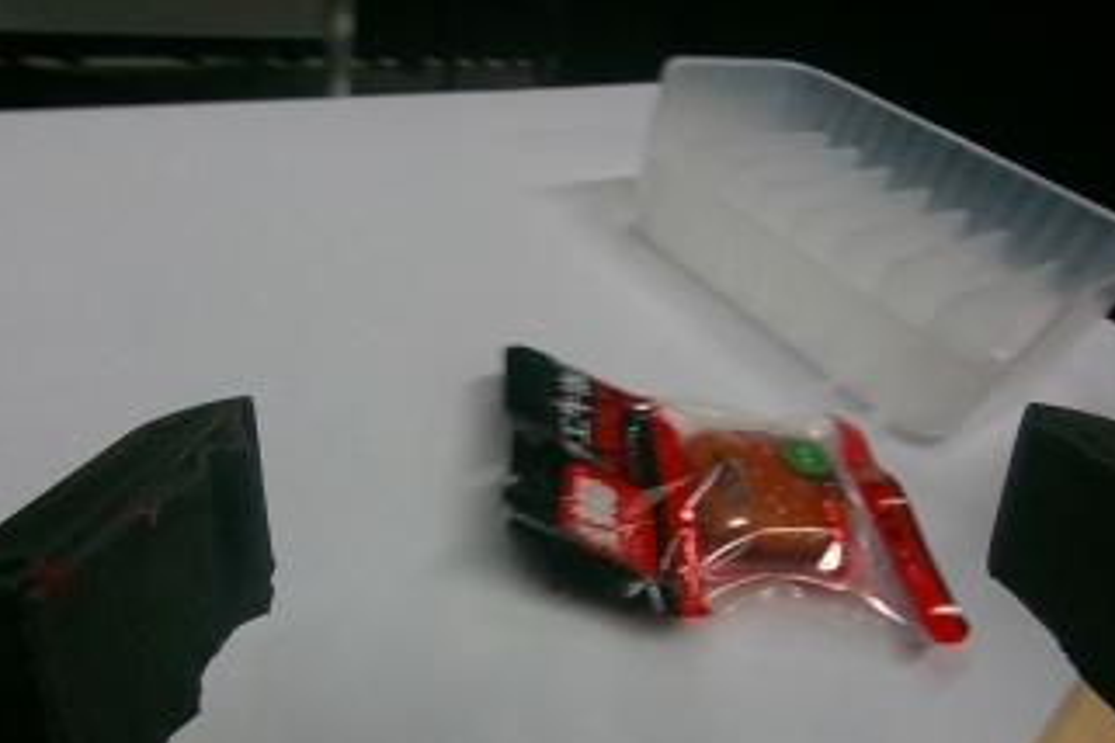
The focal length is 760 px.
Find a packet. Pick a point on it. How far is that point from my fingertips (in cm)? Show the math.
Where the fingertips would meet: pixel (623, 453), depth ≈ 11.4 cm
Packet: pixel (689, 505), depth ≈ 25.2 cm
Ahead = object depth - fingertip depth = 25.2 - 11.4 = 13.8 cm
Right of the fingertips ≈ 3.4 cm
Down from the fingertips ≈ 2.6 cm
Straight-line distance = √(ahead² + right² + down²) = √(13.8² + 3.4² + 2.6²) = 14.4 cm
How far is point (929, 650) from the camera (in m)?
0.252
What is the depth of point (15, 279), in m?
0.290
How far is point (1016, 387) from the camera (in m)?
0.350
